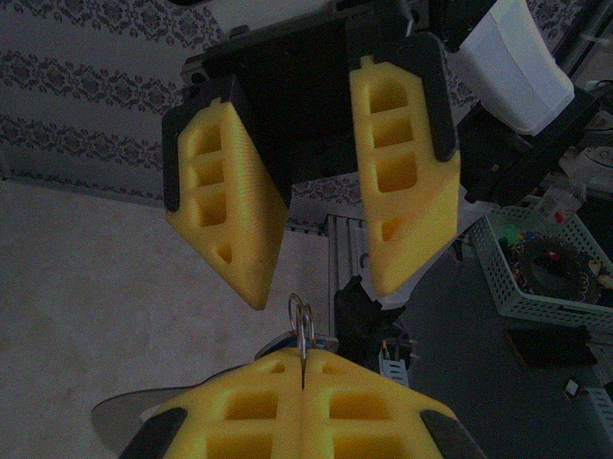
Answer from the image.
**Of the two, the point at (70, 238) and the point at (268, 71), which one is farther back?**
the point at (70, 238)

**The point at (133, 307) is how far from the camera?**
606 mm

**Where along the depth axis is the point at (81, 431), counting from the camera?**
470 mm

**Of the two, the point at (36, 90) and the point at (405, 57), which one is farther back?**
the point at (36, 90)

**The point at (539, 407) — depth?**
614 mm

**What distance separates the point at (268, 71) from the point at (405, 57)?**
52 mm

